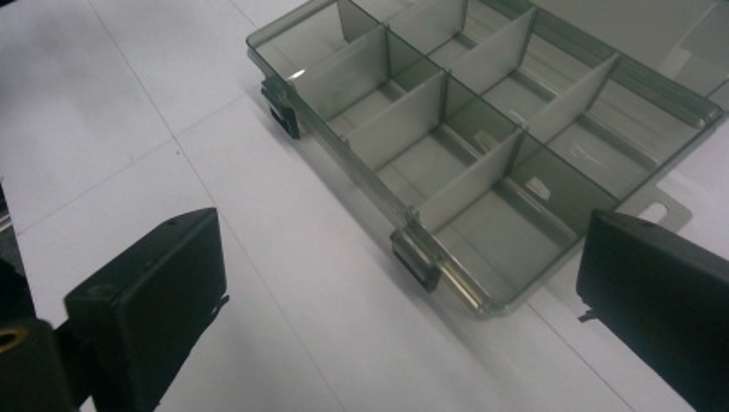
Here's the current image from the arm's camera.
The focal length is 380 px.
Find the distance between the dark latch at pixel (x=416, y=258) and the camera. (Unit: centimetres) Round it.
15
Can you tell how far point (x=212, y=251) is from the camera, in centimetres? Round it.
9
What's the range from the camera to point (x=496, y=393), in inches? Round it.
6
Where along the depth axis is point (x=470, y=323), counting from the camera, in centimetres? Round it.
17
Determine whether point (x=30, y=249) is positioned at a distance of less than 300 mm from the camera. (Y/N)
Y
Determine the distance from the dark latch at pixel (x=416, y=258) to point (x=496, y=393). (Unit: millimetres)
66
